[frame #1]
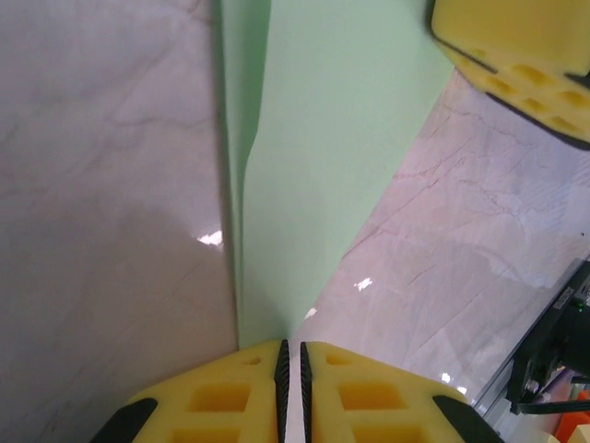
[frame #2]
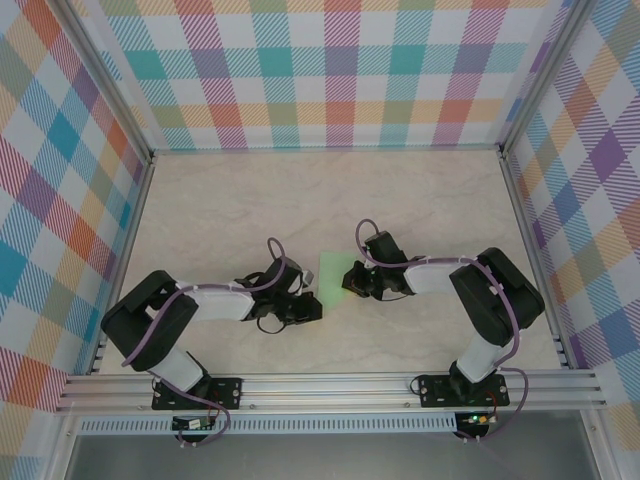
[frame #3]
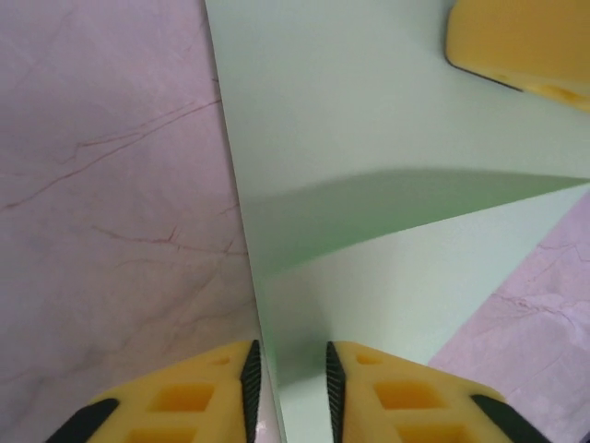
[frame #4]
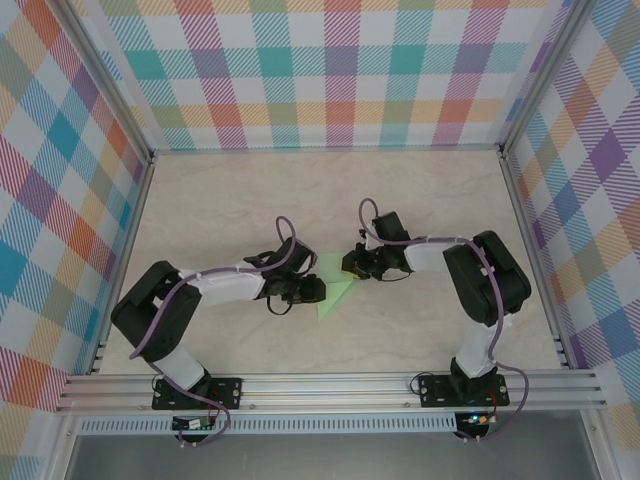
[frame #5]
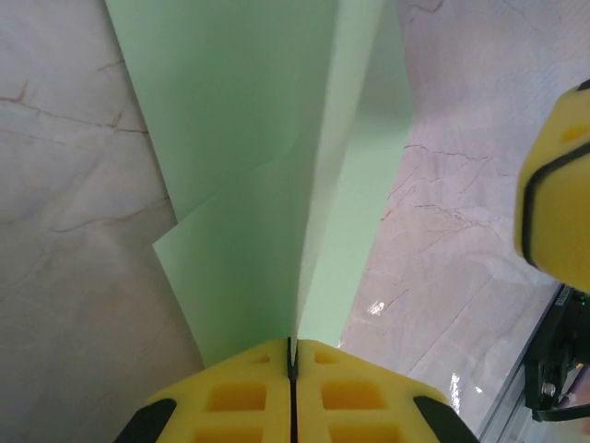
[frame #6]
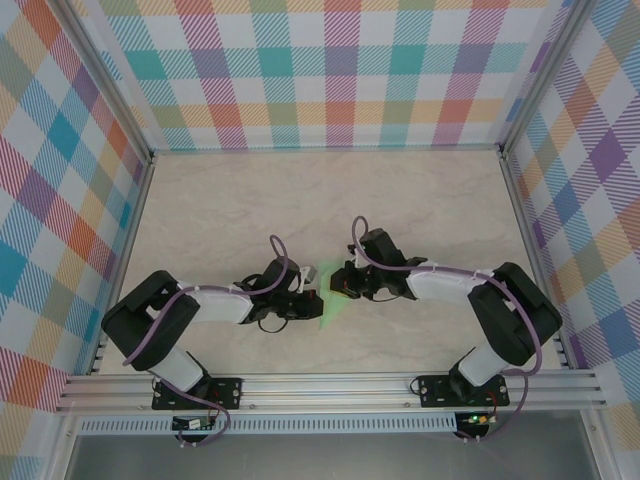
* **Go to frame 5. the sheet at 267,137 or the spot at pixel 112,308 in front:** the spot at pixel 112,308
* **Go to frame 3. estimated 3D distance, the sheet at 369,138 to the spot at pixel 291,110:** 25 mm
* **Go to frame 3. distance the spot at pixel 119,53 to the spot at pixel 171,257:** 45 mm
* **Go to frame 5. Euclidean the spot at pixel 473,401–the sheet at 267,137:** 210 mm
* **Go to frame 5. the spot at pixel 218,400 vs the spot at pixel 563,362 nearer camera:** the spot at pixel 218,400
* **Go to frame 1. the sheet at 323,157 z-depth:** 85 mm
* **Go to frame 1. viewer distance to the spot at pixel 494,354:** 242 mm
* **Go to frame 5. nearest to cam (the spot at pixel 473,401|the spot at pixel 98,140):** the spot at pixel 98,140
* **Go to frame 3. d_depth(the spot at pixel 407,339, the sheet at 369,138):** 26 mm
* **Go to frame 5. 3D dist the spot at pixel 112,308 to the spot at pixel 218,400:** 27 mm
